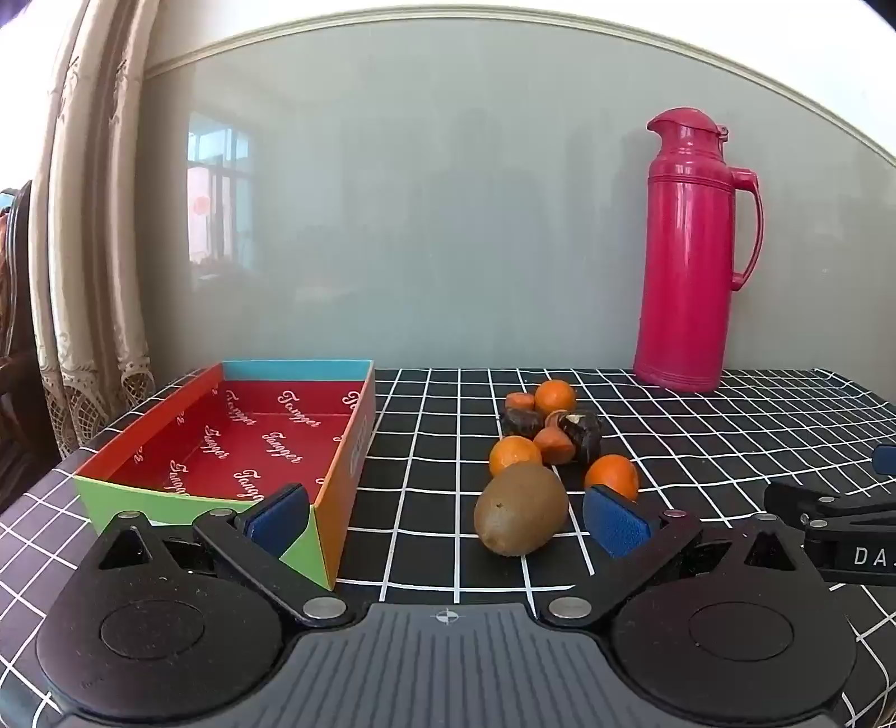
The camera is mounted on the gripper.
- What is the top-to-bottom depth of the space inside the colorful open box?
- Approx. 5.7 cm
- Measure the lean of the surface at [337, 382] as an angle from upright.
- Approx. 4°
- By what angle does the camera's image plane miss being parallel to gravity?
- Approx. 17°
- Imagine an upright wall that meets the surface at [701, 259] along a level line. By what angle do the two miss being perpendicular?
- Approx. 89°
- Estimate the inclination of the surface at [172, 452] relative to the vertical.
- Approx. 3°
